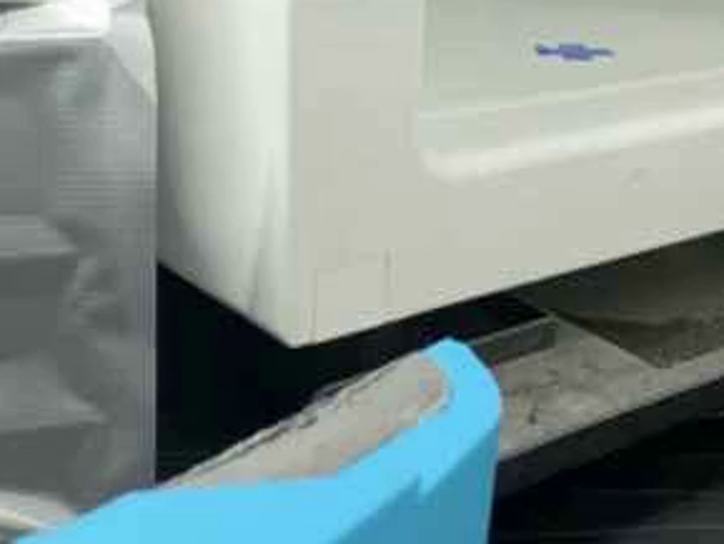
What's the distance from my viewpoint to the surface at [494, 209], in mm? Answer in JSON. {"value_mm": 254}
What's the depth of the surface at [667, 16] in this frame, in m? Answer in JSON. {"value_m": 0.413}
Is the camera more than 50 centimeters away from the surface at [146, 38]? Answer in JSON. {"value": false}
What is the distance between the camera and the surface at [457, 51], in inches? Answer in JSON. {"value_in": 13.6}
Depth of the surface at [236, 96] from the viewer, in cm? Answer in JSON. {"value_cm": 22.2}
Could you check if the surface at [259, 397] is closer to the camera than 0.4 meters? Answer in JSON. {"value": true}
